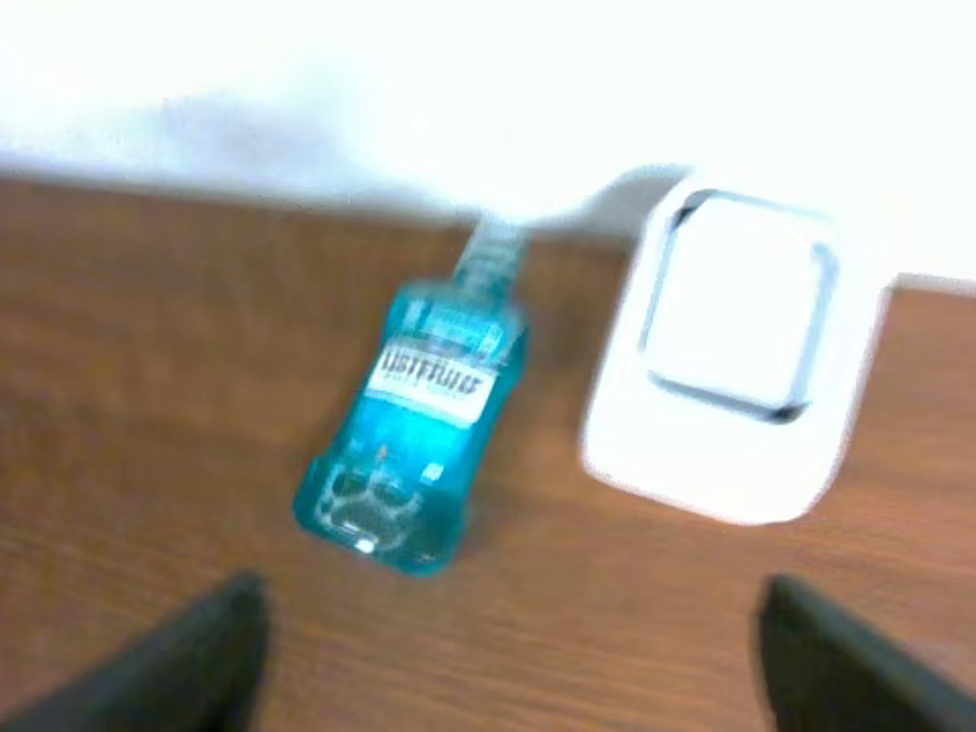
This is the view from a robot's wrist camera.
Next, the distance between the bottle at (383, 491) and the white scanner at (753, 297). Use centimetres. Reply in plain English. As the crow flies, the bottle at (383, 491) to the white scanner at (753, 297) is 17.9 centimeters.
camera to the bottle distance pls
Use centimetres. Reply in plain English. The distance between the camera and the bottle comes out to 29.6 centimeters.
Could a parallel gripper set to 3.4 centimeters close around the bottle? No.
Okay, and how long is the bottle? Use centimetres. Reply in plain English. The physical length of the bottle comes to roughly 18.2 centimeters.
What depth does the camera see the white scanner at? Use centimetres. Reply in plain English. The scene depth at the white scanner is 26.8 centimeters.
